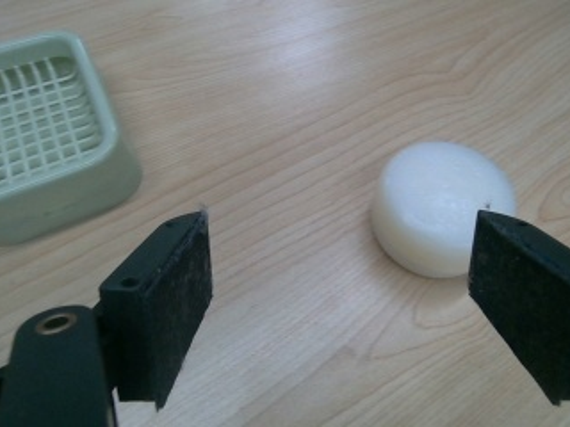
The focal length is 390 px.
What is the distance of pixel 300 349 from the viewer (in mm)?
172

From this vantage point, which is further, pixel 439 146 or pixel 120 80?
pixel 120 80

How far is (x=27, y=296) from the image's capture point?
186 mm

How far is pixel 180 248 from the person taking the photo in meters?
0.081

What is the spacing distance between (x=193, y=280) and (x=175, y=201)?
134 mm

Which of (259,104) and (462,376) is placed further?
(259,104)

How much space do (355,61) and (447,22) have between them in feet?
0.315

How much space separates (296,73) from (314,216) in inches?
4.64

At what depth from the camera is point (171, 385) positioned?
7.7 centimetres

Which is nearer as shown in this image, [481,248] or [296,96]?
[481,248]

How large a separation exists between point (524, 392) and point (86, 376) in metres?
0.178

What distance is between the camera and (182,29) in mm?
298

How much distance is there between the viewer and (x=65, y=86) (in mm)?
239

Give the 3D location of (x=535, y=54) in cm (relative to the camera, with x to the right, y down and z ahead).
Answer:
(19.0, -12.1, 28.4)

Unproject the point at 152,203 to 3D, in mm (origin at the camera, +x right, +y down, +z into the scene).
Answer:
(-72, -5, 214)

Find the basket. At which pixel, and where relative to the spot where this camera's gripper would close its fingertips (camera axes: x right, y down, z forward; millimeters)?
[25, 134], offset (-159, -51, 106)

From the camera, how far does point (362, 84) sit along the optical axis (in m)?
0.265

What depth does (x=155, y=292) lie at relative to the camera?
0.069 meters
